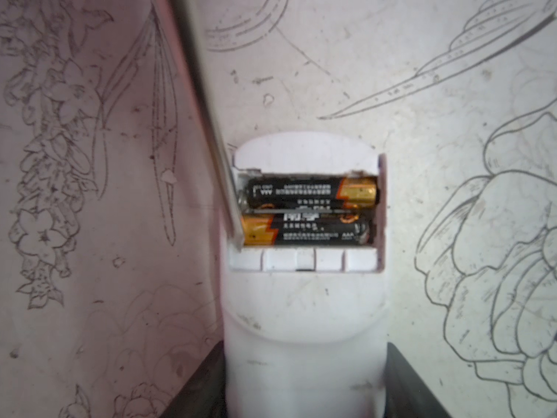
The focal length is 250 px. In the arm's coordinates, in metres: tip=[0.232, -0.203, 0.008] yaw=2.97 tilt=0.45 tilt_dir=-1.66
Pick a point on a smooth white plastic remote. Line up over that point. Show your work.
Smooth white plastic remote: at (306, 325)
Where the gripper would land: (302, 359)
Offset right in the picture ≈ 0.002 m
Offset up in the picture ≈ 0.020 m
Picture right, in the arm's axes = (cos(yaw), sin(yaw)) = (cos(2.97), sin(2.97)) = (-0.985, 0.171)
Picture up, in the arm's axes = (-sin(yaw), cos(yaw)) = (-0.171, -0.985)
Move = offset right * picture right + offset up * picture up = 0.002 * (-0.985, 0.171) + 0.020 * (-0.171, -0.985) = (-0.005, -0.019) m
New position = tip + move = (0.232, -0.203) + (-0.005, -0.019) = (0.227, -0.222) m
Length of the move = sqrt((-0.005)^2 + (-0.019)^2) = 0.01965 m
Lined up before the move (within 0.02 m)? 0.01965 < 0.02, so yes
